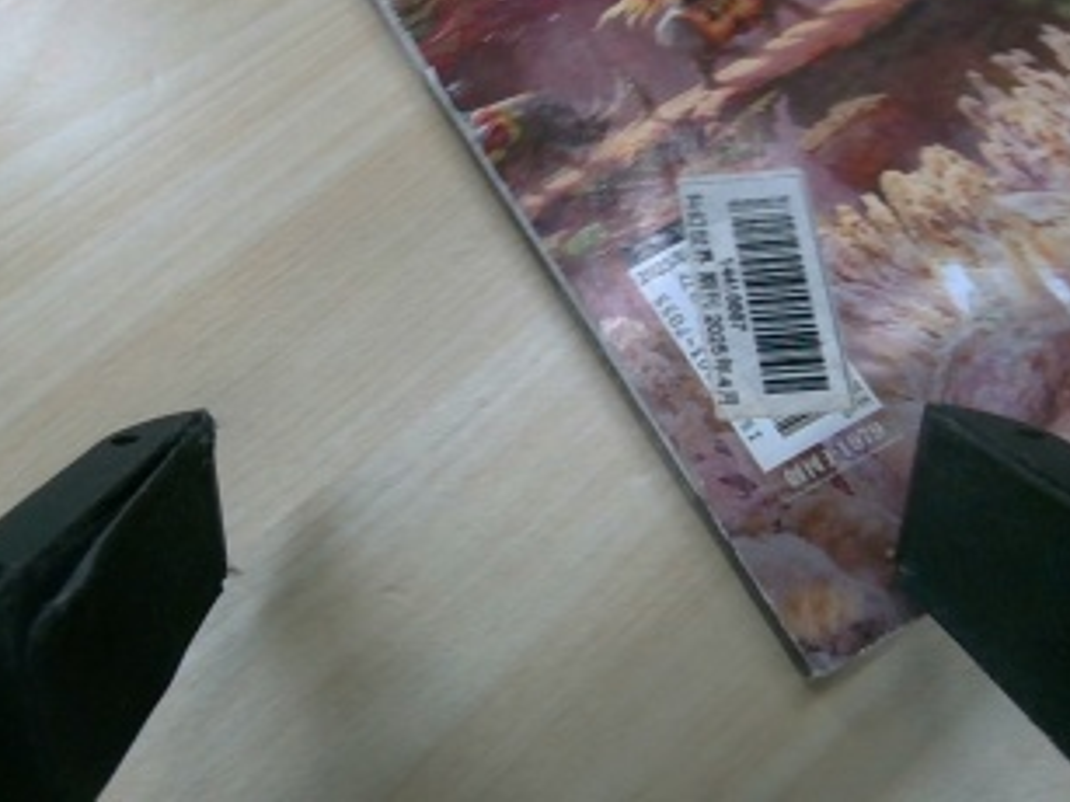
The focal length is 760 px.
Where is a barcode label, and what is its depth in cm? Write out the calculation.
Location: (772, 346)
Opposite edges: (698, 304), (823, 285)
Size in pixels = sqrt((823 - 698)^2 + (304 - 285)^2) = 126 px
True size ≈ 1.9 cm
Depth = focal length * true size / size in pixels = 760 * 1.9 / 126 = 11.5 cm
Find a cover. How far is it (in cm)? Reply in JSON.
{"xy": [967, 113], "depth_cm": 12.0}
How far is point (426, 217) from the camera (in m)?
0.13
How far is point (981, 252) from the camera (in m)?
0.11
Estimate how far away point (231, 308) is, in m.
0.12
